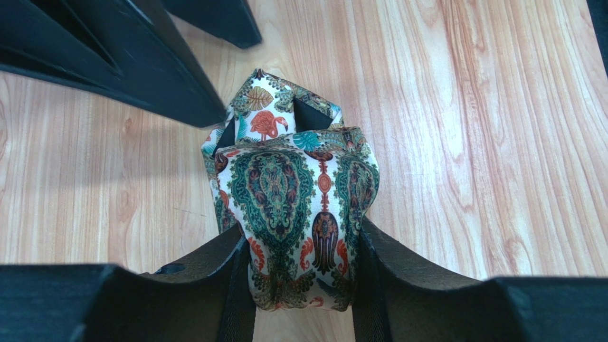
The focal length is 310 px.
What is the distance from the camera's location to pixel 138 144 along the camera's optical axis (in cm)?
18.6

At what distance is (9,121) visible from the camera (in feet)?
0.675

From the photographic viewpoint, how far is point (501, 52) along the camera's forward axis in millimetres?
159

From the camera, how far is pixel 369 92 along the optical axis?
6.58 inches

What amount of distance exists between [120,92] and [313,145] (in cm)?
7.1

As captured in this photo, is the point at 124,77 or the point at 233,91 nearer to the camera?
the point at 124,77

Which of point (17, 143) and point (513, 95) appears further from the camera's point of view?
point (17, 143)

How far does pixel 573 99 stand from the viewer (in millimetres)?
149

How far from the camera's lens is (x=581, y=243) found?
0.139m

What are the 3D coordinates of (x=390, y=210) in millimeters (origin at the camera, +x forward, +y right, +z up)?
(156, 41, -18)

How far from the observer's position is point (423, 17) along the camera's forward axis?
16.9 cm

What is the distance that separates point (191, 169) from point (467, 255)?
0.501 ft

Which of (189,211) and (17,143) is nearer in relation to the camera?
(189,211)

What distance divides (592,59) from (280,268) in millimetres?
180

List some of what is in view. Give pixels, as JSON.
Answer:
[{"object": "paisley tie", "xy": [286, 177]}, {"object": "rolled tie", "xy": [299, 206]}]

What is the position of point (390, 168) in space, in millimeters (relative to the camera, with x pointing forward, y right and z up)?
(159, 42, 3)

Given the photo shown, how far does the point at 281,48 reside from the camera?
180 mm

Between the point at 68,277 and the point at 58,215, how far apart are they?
0.201 meters
